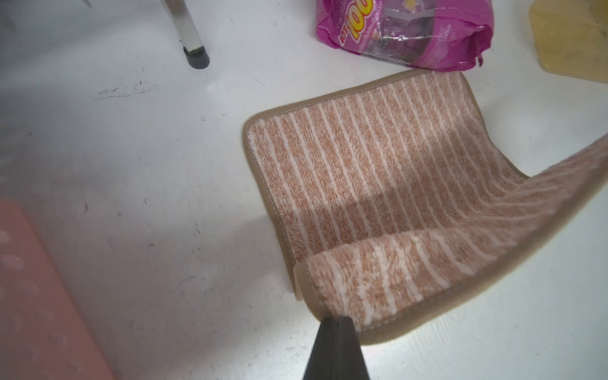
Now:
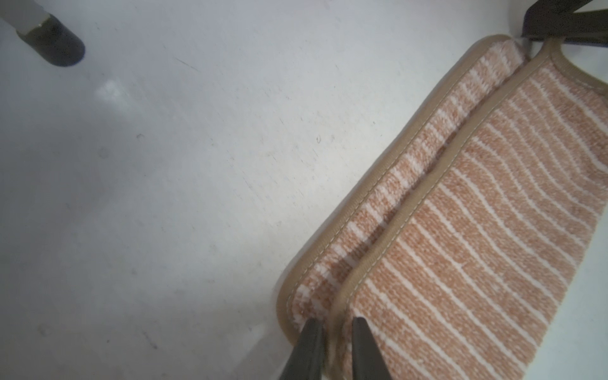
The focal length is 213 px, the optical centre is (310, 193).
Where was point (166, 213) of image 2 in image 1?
[225, 160]
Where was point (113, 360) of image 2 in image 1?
[175, 229]
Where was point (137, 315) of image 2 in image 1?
[194, 210]
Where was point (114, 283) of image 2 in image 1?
[188, 188]
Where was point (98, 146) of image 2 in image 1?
[201, 114]
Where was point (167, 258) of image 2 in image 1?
[218, 185]
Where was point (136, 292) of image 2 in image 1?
[197, 197]
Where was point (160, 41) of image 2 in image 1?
[248, 67]
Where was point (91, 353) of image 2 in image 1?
[165, 221]
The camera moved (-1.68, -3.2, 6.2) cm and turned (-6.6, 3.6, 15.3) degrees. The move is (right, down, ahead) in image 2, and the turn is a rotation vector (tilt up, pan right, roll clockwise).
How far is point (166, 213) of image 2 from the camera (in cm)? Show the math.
Match in image 1: (225, 160)
Lens distortion: small
Without the rotation = (225, 160) rotated by (6.6, -3.6, -15.3) degrees = (198, 160)
Shift in y = 160 - 213 = -53 px
Pixels from centre = 160 - 193 = -33 px
Depth = (focal length * move down - pixels from centre * move ahead) / shift = (213 * (-3.2) - (-33) * 6.2) / (-53) = (-681.6 - (-204.6)) / (-53) = -477 / (-53) = 9.0 cm
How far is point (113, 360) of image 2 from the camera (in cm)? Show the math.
Match in image 1: (175, 229)
Lens distortion: small, but non-square pixels can throw off triangulation
Depth ~ 8.9 cm
